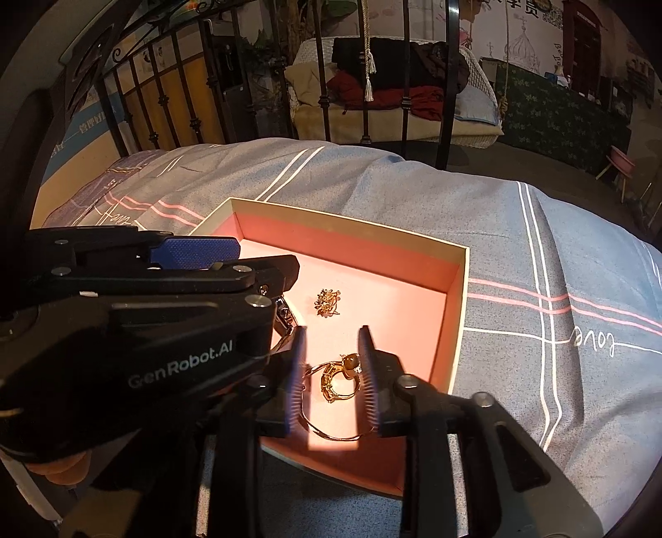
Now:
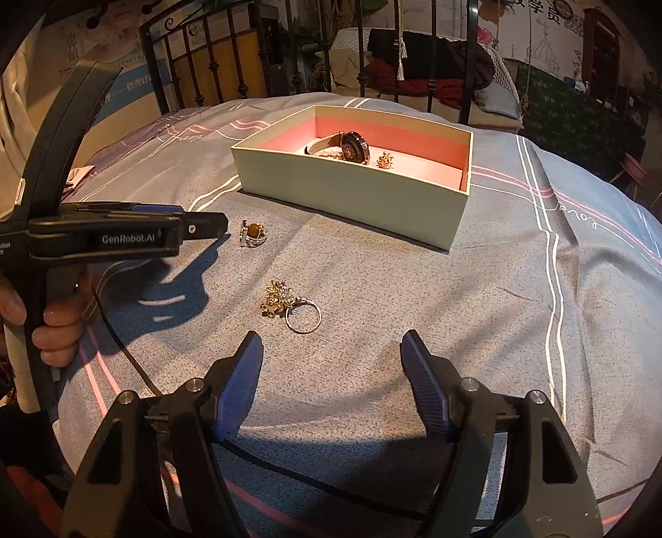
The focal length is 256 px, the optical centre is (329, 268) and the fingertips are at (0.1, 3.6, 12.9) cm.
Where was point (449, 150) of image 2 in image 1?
[432, 269]
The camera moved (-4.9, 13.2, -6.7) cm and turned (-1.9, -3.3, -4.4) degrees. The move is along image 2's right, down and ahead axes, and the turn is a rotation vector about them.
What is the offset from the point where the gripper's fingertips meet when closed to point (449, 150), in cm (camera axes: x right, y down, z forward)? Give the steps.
Same point in image 1: (432, 269)
Lens distortion: too large to triangulate
Depth ≈ 23.9 cm
Right of the camera ≈ 13.3 cm
Down from the camera ≈ -13.1 cm
Offset = (right, down, depth) - fingertips = (13.3, -13.1, 23.9) - (0.1, 3.6, 12.9) = (13.2, -16.7, 11.0) cm
Between the fingers? no
